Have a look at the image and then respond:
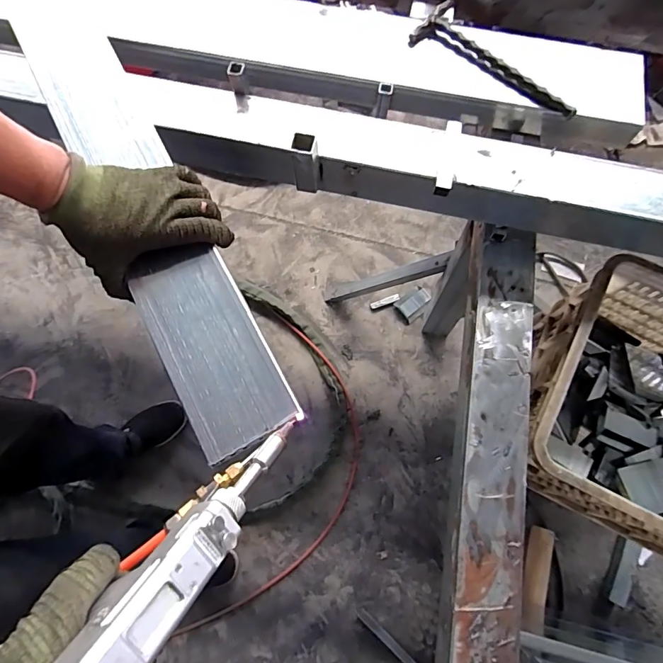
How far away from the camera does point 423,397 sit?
1.205 metres

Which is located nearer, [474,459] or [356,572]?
[474,459]

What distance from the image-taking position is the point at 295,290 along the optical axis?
130.7 cm

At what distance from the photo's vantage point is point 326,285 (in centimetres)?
130.2

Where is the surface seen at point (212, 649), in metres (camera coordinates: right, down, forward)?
(-0.294, 0.788, 1.055)

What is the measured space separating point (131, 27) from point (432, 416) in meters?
1.101

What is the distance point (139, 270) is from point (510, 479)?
0.517 meters

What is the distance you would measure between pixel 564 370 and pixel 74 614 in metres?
0.594

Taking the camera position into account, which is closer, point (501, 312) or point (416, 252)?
point (501, 312)

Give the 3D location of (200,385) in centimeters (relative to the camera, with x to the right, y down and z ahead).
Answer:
(-12.8, 5.3, 41.7)

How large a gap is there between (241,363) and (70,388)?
41.97 inches

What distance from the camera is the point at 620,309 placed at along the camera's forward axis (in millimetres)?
733

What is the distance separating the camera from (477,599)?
1.679 ft

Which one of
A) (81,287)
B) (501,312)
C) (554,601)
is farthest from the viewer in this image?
(81,287)

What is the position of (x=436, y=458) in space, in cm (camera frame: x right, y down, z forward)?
(28.8, 34.8, 116.2)

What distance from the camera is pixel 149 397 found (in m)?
1.213

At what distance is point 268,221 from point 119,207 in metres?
0.986

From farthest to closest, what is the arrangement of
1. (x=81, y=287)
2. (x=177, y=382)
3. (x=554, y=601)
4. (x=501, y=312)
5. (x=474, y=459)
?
(x=81, y=287)
(x=554, y=601)
(x=501, y=312)
(x=474, y=459)
(x=177, y=382)

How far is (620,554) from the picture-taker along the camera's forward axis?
1.046 metres

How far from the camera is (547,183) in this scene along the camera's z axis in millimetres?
553

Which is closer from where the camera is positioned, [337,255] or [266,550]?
[266,550]

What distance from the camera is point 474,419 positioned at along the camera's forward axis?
22.60 inches

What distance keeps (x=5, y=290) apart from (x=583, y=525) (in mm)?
1799
